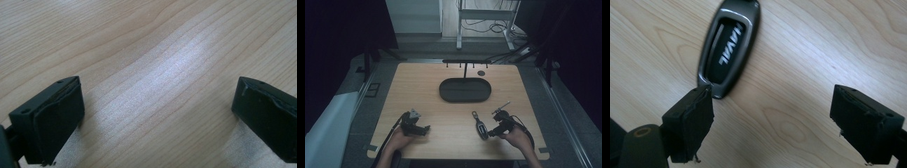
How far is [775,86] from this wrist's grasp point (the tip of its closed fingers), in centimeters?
2.6

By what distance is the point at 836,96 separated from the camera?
0.283 feet

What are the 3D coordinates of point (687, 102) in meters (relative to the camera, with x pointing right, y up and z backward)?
(-0.033, -0.009, -0.072)

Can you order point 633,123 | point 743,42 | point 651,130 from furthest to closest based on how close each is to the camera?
1. point 633,123
2. point 743,42
3. point 651,130

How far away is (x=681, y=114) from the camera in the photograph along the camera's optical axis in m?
0.06

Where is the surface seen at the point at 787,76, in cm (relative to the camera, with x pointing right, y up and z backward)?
(2.6, 0.6, -13.6)

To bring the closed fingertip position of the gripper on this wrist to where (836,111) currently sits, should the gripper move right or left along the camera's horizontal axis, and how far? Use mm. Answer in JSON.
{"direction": "right", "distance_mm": 36}

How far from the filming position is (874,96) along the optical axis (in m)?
0.13

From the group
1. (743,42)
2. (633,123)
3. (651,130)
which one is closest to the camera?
(651,130)

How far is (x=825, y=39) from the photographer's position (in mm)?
132

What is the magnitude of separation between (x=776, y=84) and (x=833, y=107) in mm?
57

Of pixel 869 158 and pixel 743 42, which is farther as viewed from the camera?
pixel 743 42

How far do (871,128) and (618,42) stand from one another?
215mm

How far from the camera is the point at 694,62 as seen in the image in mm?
144

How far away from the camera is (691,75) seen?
0.475 feet

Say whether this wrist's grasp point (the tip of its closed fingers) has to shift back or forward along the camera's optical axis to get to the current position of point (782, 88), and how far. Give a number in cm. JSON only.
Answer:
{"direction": "forward", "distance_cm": 2.4}

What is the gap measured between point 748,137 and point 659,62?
0.368 ft

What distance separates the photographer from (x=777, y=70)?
0.14 metres

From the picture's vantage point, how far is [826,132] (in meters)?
0.13

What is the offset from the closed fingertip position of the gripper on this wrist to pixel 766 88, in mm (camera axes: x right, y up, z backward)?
(-1, 3, -26)

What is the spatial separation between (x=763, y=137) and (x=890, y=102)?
0.367ft

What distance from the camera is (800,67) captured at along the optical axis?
0.442 ft

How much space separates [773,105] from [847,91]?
0.07 meters

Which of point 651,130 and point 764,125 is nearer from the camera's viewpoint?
point 651,130

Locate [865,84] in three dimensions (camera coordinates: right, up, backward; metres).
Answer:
(0.092, 0.000, -0.129)

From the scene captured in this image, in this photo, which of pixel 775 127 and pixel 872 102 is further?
pixel 775 127

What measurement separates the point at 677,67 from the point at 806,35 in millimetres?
123
